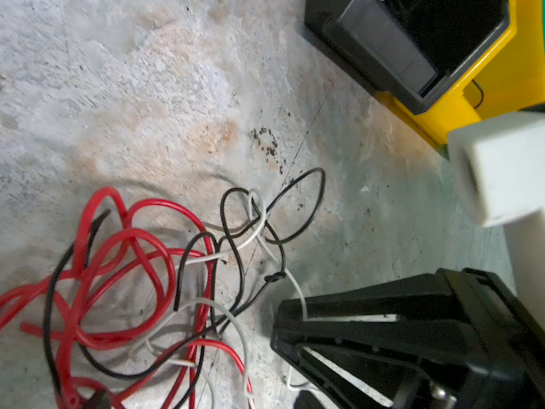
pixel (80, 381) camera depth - 4 inches
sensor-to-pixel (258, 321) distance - 7 inches
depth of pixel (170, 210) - 5 inches
